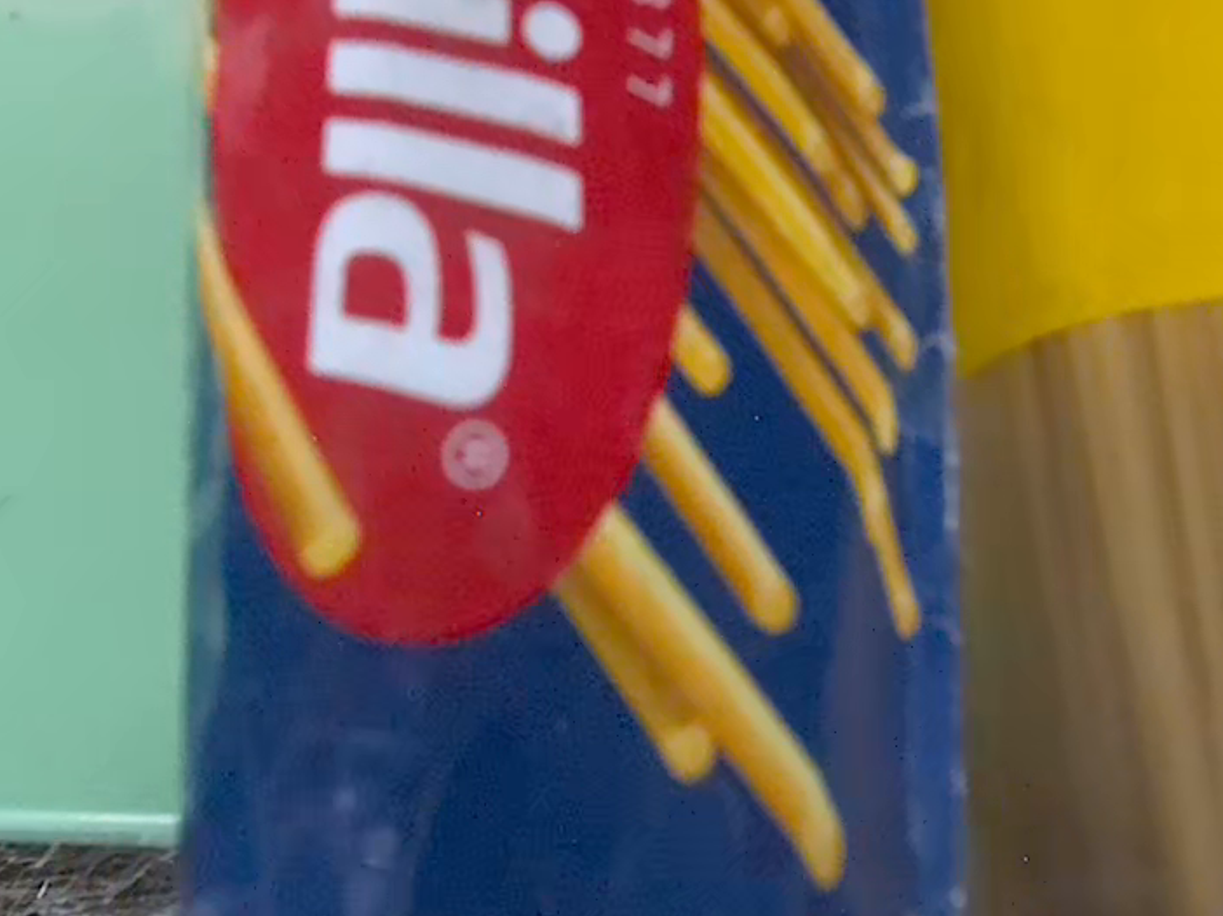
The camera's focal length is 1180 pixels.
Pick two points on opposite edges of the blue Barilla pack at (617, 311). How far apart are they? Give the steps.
Physical size ≈ 4.7 cm
Opposite edges: (201, 304), (945, 318)
Size in pixels = √((945 − 201)² + (318 − 304)²) = 744 px
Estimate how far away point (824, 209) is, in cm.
7.4
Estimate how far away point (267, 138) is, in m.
0.071
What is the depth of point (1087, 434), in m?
0.105
